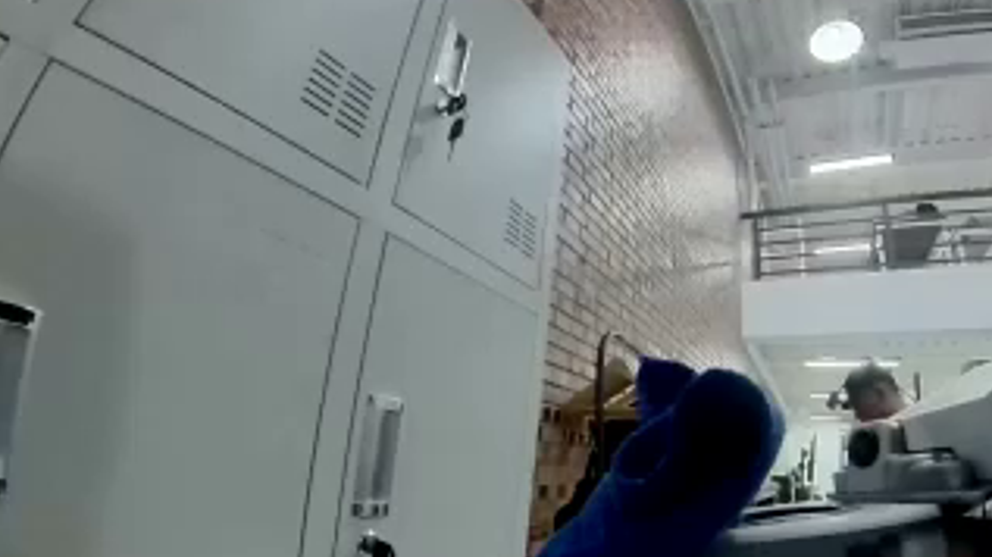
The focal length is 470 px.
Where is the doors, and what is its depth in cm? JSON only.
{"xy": [117, 398], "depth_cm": 23.1}
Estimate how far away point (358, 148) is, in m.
0.390
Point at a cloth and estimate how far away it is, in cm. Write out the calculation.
Pixel: (664, 480)
Endpoints: (612, 457), (733, 524)
Apparent span = sqrt((733 - 612)**2 + (524 - 457)**2) = 138 px
True span ~ 3.7 cm
Distance from the camera = focal length * true span / apparent span = 470 * 3.7 / 138 = 12.6 cm
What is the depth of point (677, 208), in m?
2.851
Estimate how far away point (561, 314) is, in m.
1.594
